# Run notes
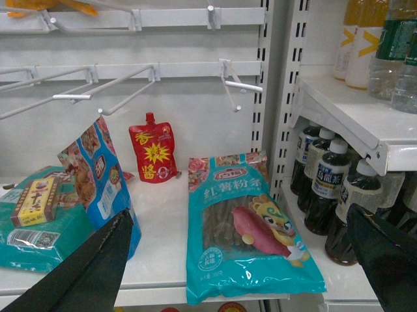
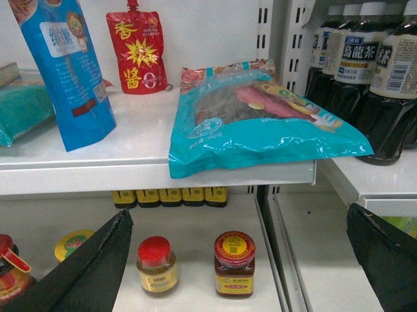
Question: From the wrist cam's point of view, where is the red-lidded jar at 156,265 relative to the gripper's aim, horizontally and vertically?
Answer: Left: 10.0 centimeters; down: 29.5 centimeters

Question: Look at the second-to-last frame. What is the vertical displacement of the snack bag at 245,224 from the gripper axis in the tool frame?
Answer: Down: 25.1 centimeters

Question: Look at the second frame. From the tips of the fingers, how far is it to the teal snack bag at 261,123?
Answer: 19.6 centimeters

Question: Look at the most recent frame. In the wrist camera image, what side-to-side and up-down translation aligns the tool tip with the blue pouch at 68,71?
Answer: Left: 16.6 centimeters; up: 1.1 centimeters

